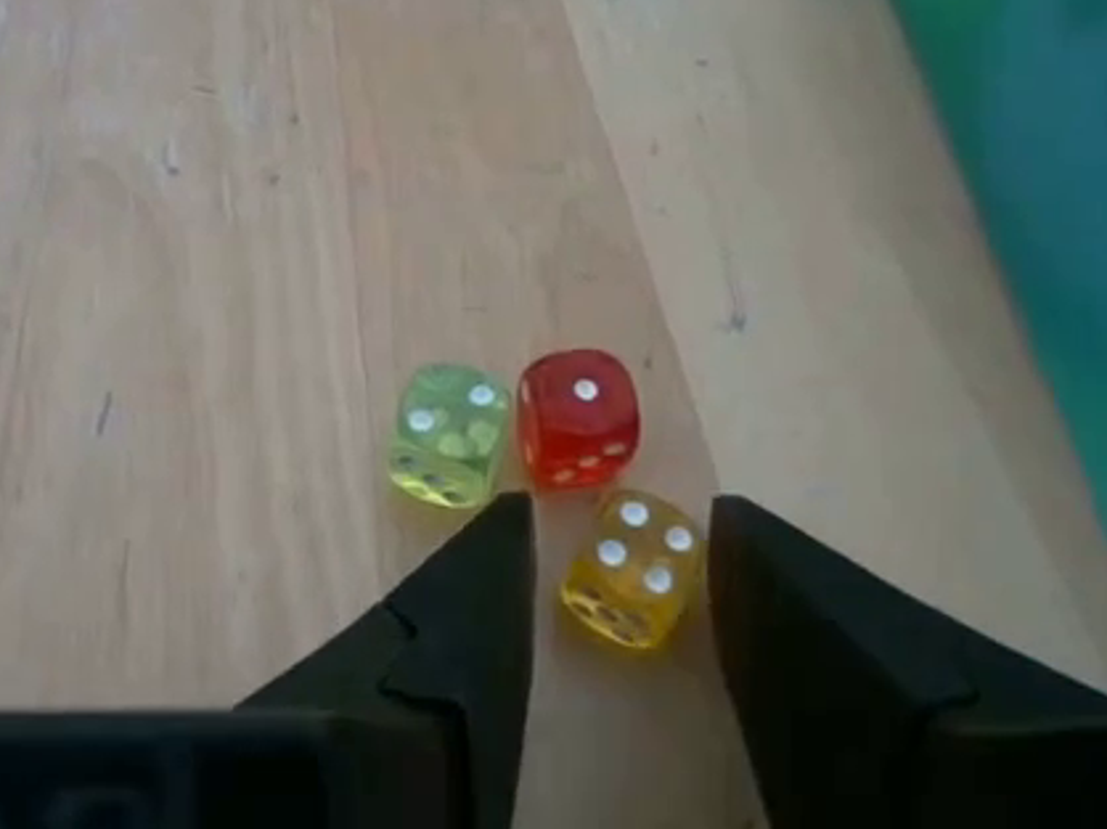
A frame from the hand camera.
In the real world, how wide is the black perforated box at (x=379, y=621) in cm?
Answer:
I can't find the black perforated box in this picture.
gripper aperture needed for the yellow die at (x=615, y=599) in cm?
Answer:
1.4 cm
